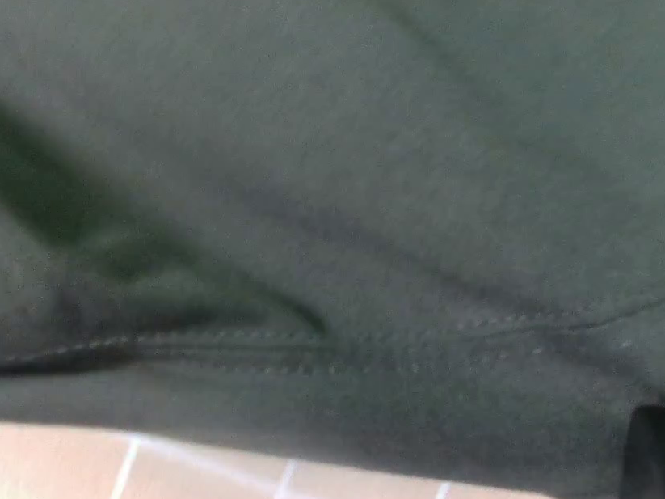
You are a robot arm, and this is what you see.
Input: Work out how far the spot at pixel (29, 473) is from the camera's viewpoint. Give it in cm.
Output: 24.3 centimetres
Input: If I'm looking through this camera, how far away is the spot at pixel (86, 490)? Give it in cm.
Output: 24.2 centimetres
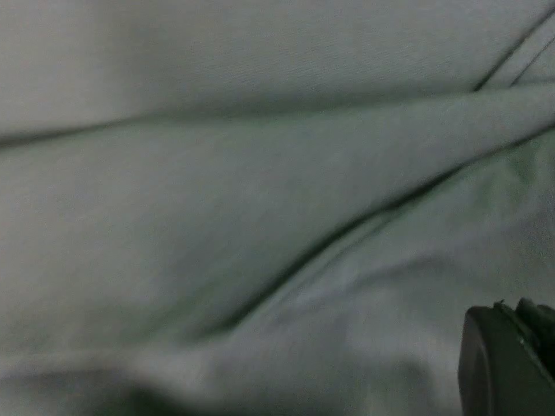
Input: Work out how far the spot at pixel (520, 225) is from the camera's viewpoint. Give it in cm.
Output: 17.0 centimetres
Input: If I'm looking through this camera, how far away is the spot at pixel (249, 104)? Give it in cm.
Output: 15.3 centimetres
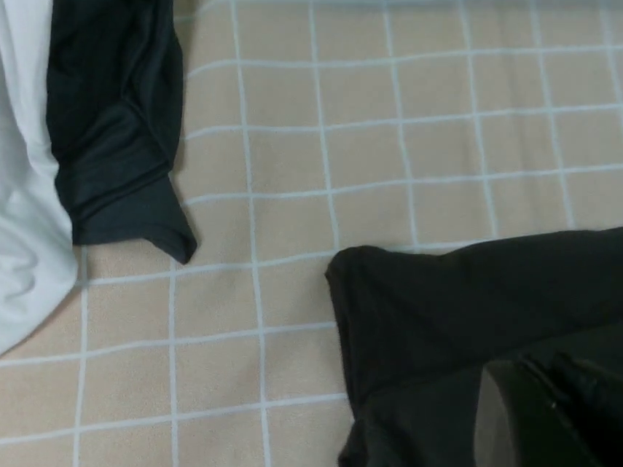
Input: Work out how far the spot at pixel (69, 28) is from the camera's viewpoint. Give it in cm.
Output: 33.7 centimetres
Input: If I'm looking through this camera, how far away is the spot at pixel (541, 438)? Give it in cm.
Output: 9.2 centimetres
